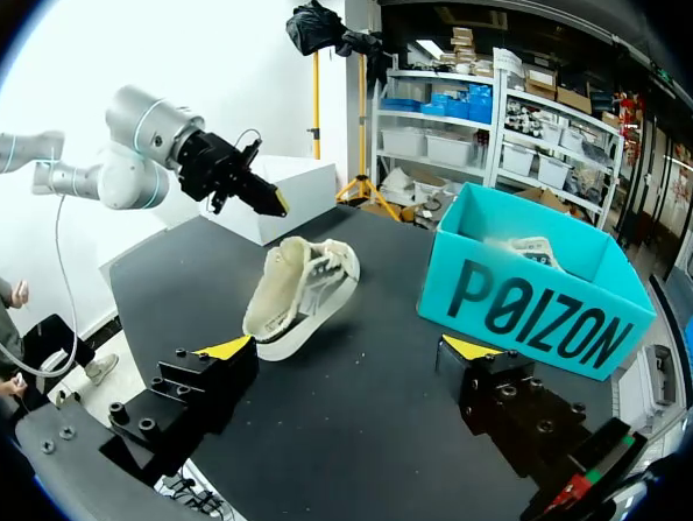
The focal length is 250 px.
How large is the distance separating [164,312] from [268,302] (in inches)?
9.88

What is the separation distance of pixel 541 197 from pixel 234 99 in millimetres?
2277

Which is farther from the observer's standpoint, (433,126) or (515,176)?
(433,126)

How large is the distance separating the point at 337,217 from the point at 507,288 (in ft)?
1.665

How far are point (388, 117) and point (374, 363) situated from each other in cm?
248.6

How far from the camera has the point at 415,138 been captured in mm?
1974

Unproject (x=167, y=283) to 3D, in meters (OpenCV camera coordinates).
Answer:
(-0.402, 0.054, 0.444)

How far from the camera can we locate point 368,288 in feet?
1.453

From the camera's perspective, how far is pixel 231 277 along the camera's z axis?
46.7 centimetres

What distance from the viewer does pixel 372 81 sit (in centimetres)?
170.7

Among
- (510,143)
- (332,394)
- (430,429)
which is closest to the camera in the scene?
(430,429)

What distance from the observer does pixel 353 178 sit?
2425mm

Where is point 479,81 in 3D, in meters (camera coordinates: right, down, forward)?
(1.087, -1.470, 1.399)

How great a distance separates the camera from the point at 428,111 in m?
1.816

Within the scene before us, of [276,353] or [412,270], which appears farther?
[412,270]

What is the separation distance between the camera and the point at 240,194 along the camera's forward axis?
1.089ft

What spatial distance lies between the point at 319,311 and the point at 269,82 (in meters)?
1.888

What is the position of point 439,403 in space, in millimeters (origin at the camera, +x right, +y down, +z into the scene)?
(115, 180, 254)

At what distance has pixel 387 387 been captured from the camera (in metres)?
0.281

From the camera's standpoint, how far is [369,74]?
1.644 meters

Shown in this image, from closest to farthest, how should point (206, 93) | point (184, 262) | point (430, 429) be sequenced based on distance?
point (430, 429) < point (184, 262) < point (206, 93)

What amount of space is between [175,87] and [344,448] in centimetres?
179.6

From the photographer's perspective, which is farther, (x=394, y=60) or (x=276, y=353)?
(x=394, y=60)
